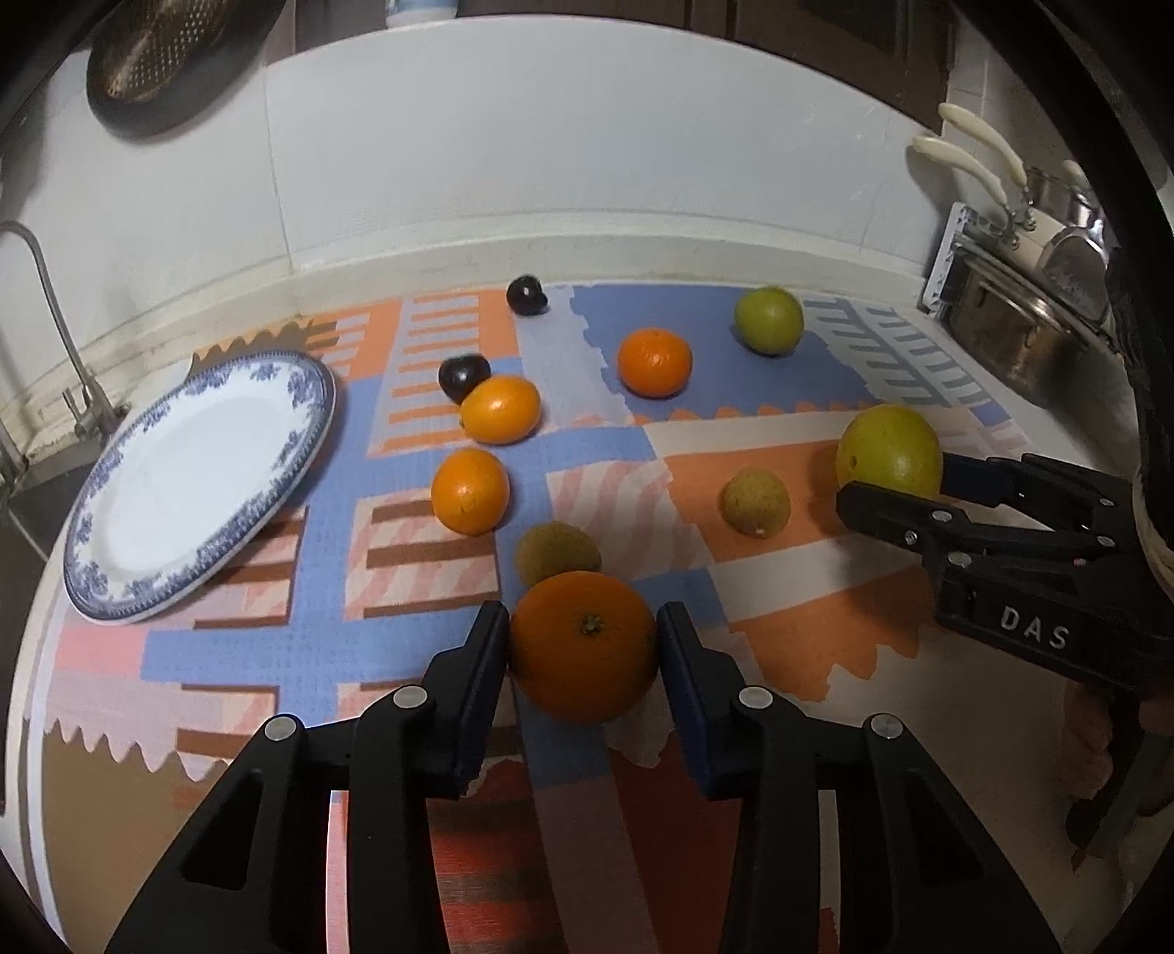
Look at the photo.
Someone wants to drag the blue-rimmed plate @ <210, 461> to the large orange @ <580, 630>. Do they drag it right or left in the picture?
Right.
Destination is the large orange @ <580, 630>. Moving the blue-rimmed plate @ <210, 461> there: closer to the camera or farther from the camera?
Closer.
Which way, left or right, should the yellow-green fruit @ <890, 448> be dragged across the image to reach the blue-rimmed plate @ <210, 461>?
Left.
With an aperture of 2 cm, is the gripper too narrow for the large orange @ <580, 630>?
Yes.
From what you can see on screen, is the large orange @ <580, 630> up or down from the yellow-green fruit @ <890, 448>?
Down.
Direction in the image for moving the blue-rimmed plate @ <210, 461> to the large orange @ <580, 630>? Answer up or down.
Down.
